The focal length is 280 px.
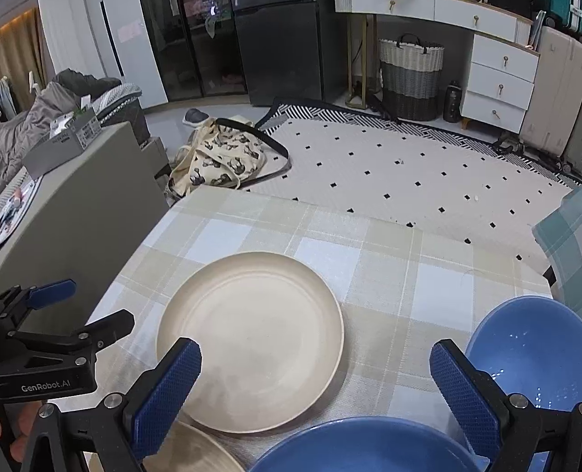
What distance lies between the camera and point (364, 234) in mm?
348

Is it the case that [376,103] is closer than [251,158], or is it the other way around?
[251,158]

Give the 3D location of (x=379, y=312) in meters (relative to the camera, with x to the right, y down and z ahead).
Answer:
(0.093, 0.079, 0.275)

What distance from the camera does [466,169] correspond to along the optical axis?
0.985 metres

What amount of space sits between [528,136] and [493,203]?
25.25 inches

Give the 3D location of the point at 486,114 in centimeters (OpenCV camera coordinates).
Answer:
(96.3, -65.4, 106.6)

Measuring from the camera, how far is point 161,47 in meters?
1.540

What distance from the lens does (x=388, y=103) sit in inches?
52.93

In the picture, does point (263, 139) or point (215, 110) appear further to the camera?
point (215, 110)

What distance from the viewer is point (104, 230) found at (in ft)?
1.512

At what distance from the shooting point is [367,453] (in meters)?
0.142

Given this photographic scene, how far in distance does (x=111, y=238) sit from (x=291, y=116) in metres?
1.203

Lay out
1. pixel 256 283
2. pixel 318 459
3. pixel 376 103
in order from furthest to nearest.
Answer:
pixel 376 103, pixel 256 283, pixel 318 459

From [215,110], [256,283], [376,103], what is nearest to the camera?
[256,283]

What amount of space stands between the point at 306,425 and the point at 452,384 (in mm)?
184

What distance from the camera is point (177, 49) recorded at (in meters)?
1.531

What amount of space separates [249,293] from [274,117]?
1.351 metres

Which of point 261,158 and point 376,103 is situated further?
point 376,103

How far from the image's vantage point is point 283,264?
31.6 cm

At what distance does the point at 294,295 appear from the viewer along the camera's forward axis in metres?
0.304

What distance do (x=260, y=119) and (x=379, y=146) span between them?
70.5cm

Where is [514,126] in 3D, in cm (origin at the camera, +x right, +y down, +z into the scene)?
(111.2, -60.6, 100.9)

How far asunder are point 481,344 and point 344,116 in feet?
4.625
